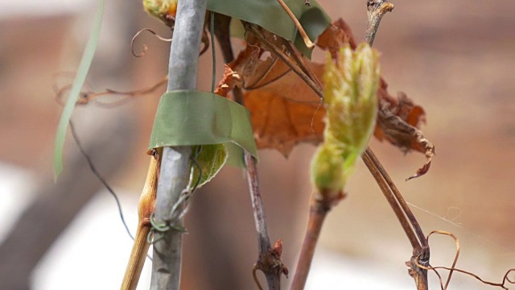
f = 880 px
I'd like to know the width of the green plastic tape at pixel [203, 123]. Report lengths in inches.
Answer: 0.6
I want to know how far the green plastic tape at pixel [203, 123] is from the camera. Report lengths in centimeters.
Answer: 25.5
